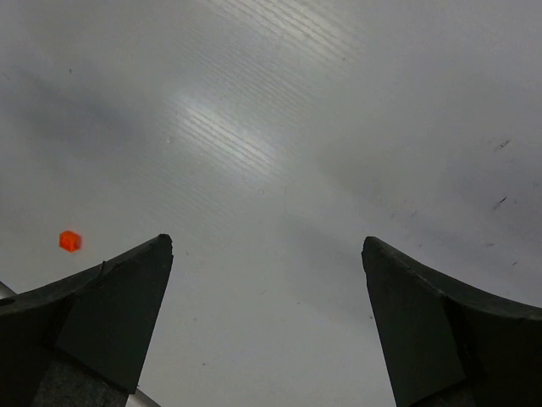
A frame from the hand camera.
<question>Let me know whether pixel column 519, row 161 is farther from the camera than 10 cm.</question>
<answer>Yes.</answer>
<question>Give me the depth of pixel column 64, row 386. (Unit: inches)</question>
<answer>It's 3.0 in away.</answer>
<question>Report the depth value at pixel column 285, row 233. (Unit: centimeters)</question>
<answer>26.1 cm.</answer>
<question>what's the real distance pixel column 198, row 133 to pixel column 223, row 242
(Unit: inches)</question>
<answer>They're about 3.6 in apart.</answer>
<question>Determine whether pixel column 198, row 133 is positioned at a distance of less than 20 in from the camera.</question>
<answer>Yes.</answer>
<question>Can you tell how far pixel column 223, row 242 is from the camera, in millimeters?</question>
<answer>The camera is 281 mm from pixel column 223, row 242.</answer>
